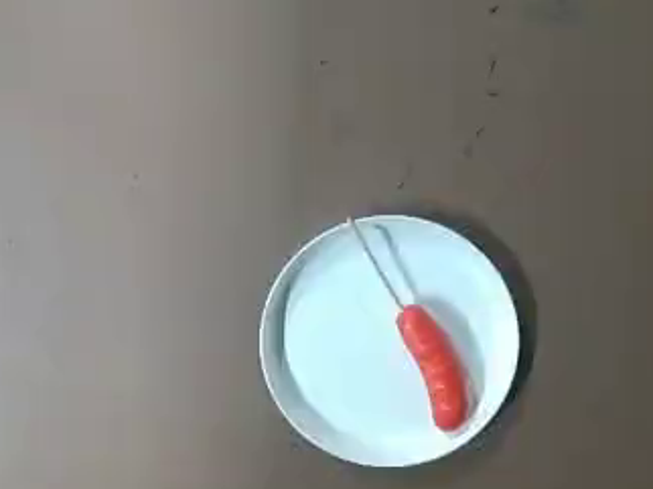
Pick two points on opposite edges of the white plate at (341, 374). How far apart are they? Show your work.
Physical span ≈ 18.3 cm
Edges: (260, 340), (518, 340)
Span in pixels = 518 - 260 = 258 px
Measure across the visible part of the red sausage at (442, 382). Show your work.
Physical span ≈ 9.2 cm
Edges: (413, 305), (459, 424)
Span in pixels = sqrt((459 - 413)^2 + (424 - 305)^2) = 128 px
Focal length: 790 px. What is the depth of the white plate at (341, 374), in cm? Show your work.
Distance = focal length * physical span / span in pixels = 790 * 18.3 / 258 = 56.0 cm
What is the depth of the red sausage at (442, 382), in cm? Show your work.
Distance = focal length * physical span / span in pixels = 790 * 9.2 / 128 = 56.8 cm
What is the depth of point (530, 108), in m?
0.54
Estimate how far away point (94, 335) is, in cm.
59.3
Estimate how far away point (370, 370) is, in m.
0.57
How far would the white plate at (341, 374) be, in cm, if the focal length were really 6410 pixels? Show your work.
Distance = focal length * physical span / span in pixels = 6410 * 18.3 / 258 = 454.7 cm
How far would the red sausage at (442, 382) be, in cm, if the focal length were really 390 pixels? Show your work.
Distance = focal length * physical span / span in pixels = 390 * 9.2 / 128 = 28.0 cm
